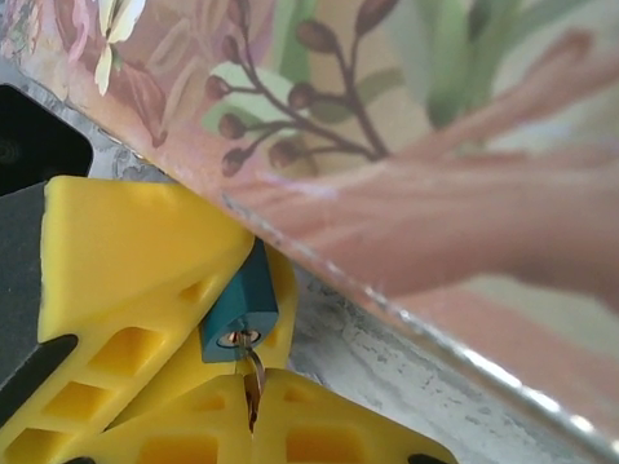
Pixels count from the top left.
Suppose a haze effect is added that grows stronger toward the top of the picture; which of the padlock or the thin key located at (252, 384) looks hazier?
the padlock
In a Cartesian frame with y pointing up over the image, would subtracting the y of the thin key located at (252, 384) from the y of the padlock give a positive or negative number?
positive
